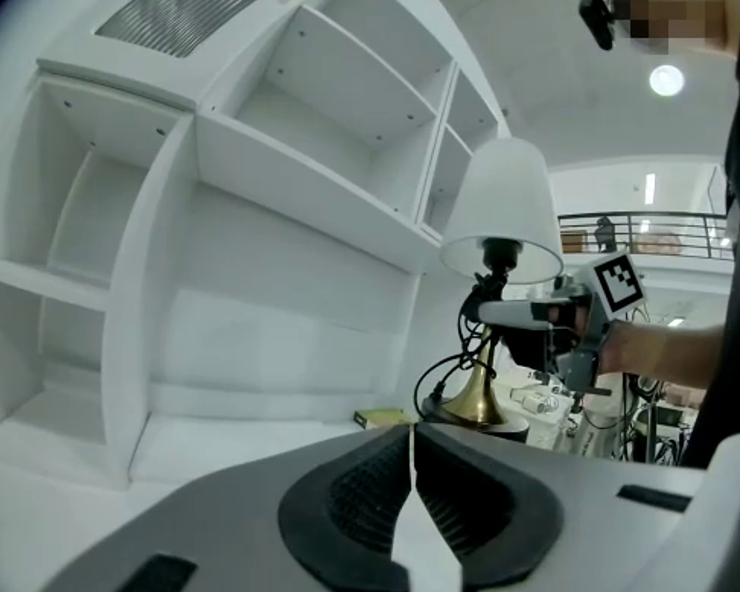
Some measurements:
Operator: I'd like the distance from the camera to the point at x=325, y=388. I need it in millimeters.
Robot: 619 millimeters
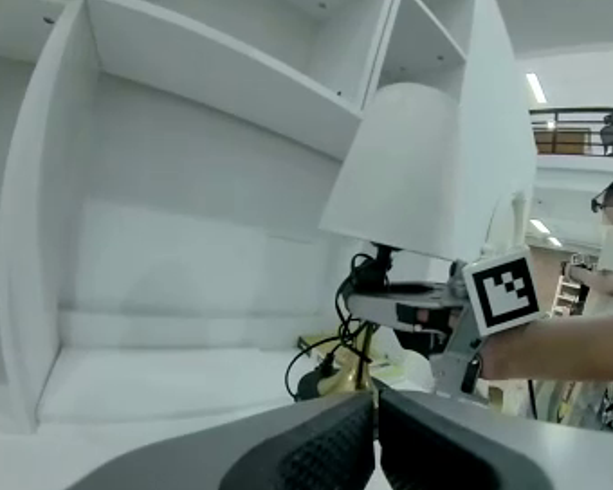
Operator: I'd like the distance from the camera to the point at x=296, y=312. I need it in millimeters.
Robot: 711 millimeters
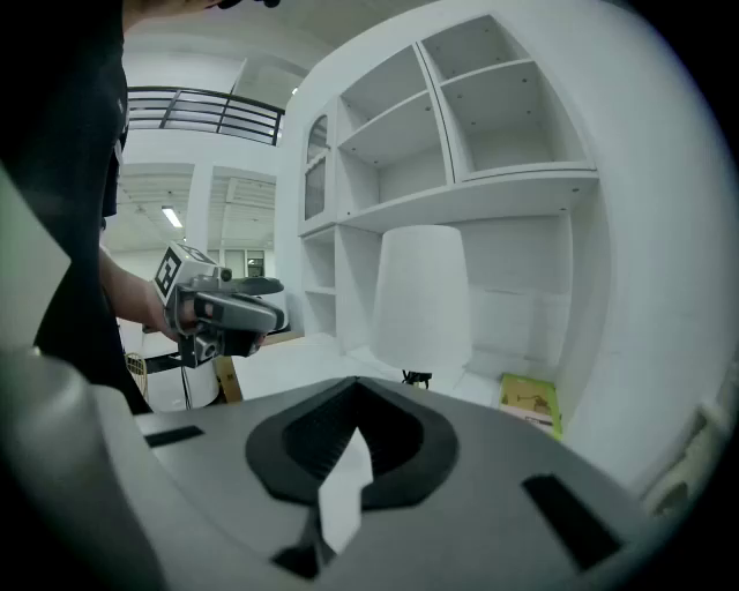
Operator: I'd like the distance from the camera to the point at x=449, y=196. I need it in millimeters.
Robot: 353 millimeters
